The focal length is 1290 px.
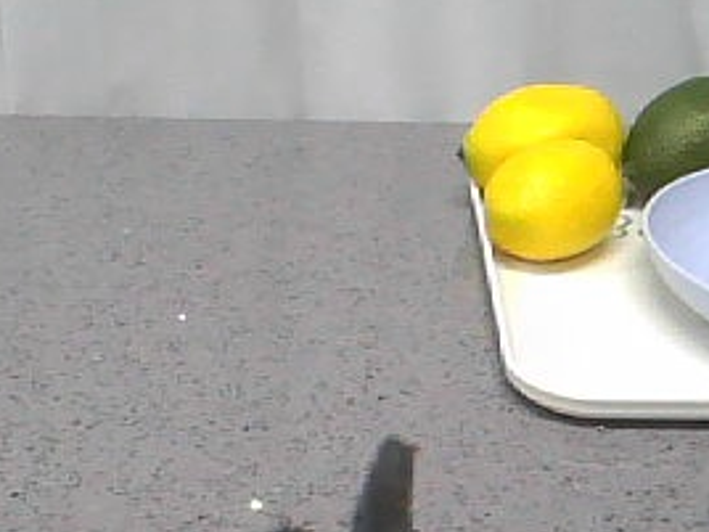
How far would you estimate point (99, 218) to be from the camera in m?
0.679

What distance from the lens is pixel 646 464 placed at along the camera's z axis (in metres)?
0.470

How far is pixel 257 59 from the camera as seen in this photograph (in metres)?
0.812

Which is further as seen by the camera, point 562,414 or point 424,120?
point 424,120

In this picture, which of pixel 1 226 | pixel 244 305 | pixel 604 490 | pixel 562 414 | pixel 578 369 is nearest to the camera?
pixel 604 490

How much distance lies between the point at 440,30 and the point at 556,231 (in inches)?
9.65

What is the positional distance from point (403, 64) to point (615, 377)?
0.343 m

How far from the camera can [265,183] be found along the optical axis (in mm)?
725

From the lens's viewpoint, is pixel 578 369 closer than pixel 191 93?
Yes

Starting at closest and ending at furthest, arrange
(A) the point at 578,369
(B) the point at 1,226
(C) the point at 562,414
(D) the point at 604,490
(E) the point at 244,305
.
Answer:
(D) the point at 604,490, (C) the point at 562,414, (A) the point at 578,369, (E) the point at 244,305, (B) the point at 1,226

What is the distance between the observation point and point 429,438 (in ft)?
1.597

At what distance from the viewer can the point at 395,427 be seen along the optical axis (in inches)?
19.39

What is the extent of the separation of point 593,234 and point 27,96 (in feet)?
1.272

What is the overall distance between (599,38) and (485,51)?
0.070 m

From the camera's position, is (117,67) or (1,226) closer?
(1,226)

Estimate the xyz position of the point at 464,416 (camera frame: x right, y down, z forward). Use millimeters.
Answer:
(43, 59, 501)

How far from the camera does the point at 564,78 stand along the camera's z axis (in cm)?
82.3

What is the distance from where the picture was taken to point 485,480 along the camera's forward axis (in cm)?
46.0

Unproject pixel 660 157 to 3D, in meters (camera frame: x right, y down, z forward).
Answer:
(0.157, -0.055, 0.669)

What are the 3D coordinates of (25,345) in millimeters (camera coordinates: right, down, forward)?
(-140, 34, 553)

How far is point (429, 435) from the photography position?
1.604 ft

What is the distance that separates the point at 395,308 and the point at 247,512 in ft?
0.553

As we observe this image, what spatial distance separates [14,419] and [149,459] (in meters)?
0.062
